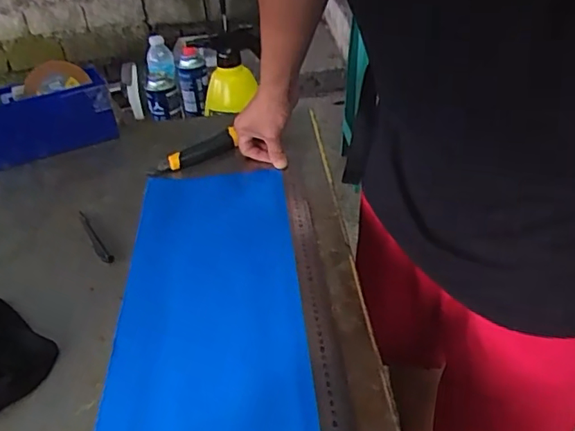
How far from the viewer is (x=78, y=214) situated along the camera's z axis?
28.90 inches

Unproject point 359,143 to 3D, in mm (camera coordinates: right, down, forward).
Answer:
(88, -88, 674)

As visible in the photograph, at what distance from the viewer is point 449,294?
0.618m

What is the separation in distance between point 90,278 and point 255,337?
0.221 meters

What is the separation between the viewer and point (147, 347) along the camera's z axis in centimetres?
54.6

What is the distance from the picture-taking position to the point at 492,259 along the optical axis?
551 mm

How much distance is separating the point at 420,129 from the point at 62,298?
43.6cm

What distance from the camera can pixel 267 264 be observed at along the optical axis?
0.636m

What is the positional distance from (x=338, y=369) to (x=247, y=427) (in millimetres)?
96

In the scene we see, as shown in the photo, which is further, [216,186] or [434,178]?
[216,186]

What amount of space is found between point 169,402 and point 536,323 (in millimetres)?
351

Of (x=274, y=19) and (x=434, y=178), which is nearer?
(x=434, y=178)

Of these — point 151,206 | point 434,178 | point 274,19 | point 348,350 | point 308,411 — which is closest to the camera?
point 308,411

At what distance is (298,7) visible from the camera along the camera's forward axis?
0.641 m

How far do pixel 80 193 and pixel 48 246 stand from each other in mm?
99

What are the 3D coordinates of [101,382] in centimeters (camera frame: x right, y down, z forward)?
(-17.3, 15.6, 51.3)

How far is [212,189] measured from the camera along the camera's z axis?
80.8 centimetres

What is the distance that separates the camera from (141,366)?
1.722 feet

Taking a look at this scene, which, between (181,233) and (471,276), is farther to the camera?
(181,233)

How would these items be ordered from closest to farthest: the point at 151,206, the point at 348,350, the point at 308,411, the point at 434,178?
1. the point at 308,411
2. the point at 348,350
3. the point at 434,178
4. the point at 151,206

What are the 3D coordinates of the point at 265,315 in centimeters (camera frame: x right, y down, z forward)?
(-2.3, 10.4, 57.1)

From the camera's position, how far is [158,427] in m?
0.468

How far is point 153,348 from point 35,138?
0.488 meters
